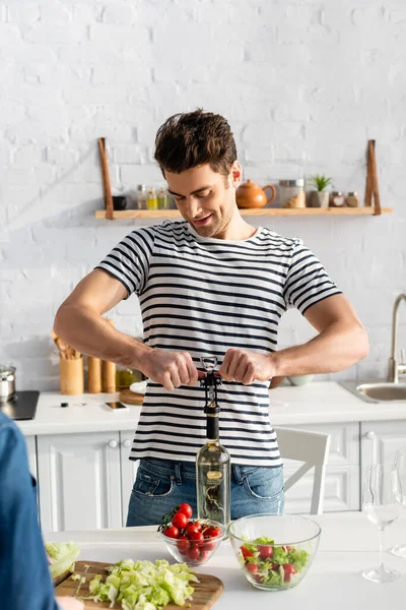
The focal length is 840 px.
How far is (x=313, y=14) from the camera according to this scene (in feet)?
12.6

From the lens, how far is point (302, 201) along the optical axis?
380cm

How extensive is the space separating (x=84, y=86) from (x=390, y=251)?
1614 millimetres

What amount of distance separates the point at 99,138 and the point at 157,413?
6.48 feet

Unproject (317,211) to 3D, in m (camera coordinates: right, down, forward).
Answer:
(0.51, -0.42, 3.76)

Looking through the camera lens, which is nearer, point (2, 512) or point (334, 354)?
point (2, 512)

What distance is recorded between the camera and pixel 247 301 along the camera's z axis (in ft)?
7.00

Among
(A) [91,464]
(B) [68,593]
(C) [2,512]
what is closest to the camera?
(C) [2,512]

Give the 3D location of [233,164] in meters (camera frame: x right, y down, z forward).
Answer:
(0.08, -0.36, 2.14)

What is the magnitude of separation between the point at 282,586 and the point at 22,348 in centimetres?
245

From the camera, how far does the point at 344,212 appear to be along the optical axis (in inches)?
150

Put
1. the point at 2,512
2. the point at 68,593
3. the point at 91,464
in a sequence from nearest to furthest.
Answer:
the point at 2,512
the point at 68,593
the point at 91,464

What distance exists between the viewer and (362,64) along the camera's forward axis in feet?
12.8

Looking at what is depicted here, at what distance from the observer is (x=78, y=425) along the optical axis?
3244mm

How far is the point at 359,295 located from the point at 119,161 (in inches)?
50.9

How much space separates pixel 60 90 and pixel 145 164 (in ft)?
1.62

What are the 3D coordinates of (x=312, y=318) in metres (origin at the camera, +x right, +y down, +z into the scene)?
(0.28, 0.04, 2.17)

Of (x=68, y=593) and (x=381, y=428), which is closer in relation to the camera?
(x=68, y=593)

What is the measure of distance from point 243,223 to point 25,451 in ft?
4.84

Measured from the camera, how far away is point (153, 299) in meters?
2.17

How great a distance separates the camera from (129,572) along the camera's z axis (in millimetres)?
1573

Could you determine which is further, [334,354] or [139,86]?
[139,86]

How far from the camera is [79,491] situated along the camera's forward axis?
331 centimetres
